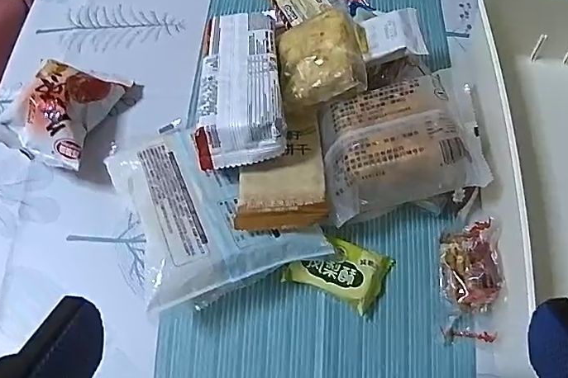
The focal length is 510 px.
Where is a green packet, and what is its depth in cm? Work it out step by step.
Pixel: (338, 275)
Endpoints: (326, 294), (351, 243)
Size in pixels = √((351 - 326)² + (294 - 243)²) = 57 px
Actual size ≈ 4.1 cm
Depth = focal length · actual size / size in pixels = 510 · 4.1 / 57 = 36.7 cm
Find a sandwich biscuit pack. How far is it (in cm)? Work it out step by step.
Pixel: (280, 189)
Endpoints: (238, 180), (323, 169)
Size in pixels = √((323 - 238)² + (180 - 169)²) = 86 px
Actual size ≈ 6.0 cm
Depth = focal length · actual size / size in pixels = 510 · 6.0 / 86 = 35.6 cm
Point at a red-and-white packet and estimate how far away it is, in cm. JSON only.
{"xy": [63, 118], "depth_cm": 36.6}
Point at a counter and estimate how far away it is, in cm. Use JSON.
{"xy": [49, 259], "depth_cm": 36.5}
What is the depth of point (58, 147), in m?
0.365
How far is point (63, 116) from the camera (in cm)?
36.7
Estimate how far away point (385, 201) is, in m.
0.350
